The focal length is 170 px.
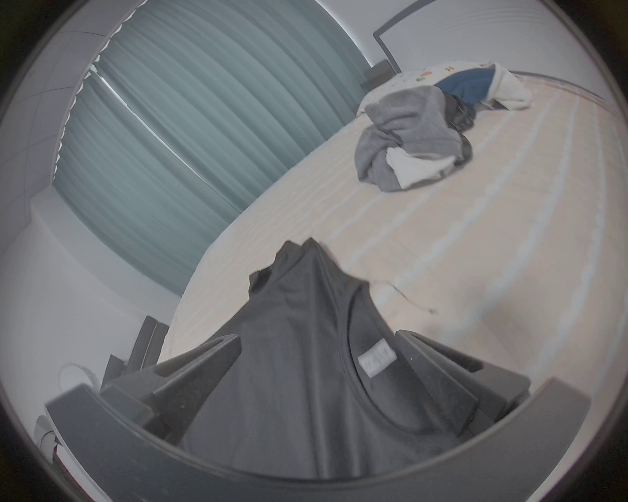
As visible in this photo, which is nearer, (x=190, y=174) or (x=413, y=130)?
(x=413, y=130)

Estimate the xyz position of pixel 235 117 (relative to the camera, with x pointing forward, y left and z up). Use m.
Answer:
(1.042, 0.615, 1.045)

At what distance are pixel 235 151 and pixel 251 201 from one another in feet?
1.527

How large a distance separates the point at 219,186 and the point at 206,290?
1.102 m

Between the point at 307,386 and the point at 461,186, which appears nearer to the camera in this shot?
the point at 307,386

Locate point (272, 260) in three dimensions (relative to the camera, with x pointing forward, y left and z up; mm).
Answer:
(392, 95, -24)

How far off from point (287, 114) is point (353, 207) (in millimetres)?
1296

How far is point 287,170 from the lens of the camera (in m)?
1.380

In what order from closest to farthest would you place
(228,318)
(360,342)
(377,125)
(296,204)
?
(360,342)
(377,125)
(228,318)
(296,204)

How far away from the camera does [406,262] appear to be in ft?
0.602

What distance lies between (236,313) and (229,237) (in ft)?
2.353

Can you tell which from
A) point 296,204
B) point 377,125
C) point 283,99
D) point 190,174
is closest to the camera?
point 377,125

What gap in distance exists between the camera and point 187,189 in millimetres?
1305

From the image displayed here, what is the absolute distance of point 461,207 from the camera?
171 millimetres

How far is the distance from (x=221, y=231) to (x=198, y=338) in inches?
56.72

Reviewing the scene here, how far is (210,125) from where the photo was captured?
103.1 cm

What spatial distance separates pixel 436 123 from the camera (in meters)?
0.173

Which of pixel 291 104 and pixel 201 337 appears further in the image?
pixel 291 104

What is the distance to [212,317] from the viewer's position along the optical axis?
430mm

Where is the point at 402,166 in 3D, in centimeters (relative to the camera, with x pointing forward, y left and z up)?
(23.9, -14.5, 13.8)

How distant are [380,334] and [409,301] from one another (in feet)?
0.149

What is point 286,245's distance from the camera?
14.18 inches

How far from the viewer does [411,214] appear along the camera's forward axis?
218 mm
